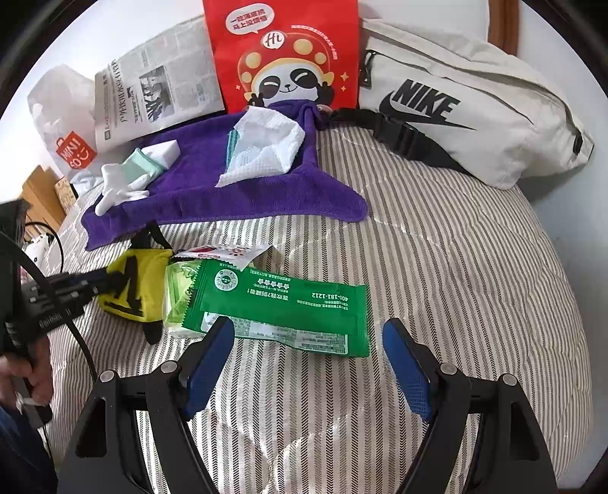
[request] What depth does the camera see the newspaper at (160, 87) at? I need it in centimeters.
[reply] 26.7
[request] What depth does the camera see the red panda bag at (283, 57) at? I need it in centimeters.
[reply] 25.4
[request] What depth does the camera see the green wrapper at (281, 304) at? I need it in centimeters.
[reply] 15.4
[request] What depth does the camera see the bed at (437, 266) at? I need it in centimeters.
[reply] 18.0
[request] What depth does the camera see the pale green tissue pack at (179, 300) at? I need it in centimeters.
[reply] 14.6
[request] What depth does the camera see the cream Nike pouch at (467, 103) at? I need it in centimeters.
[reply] 18.5
